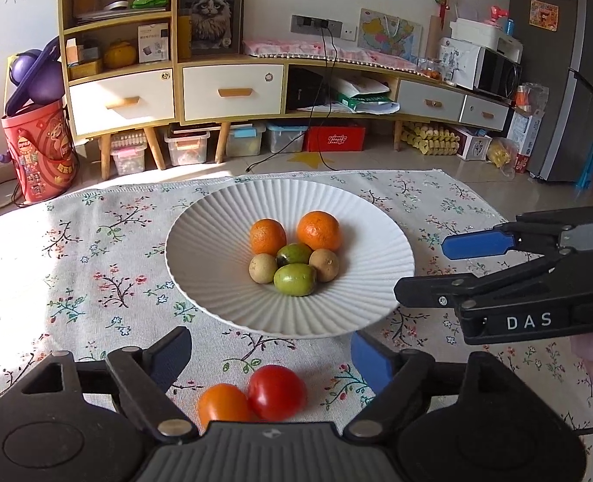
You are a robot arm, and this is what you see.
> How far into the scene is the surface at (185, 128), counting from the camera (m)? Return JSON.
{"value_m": 1.133}
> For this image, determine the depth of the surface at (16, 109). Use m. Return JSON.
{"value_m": 0.751}
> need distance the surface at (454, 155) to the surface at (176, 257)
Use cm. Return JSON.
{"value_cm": 185.6}
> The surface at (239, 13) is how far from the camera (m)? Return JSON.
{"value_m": 1.074}
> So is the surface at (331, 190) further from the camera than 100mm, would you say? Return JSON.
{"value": true}
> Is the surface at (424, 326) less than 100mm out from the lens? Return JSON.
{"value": false}
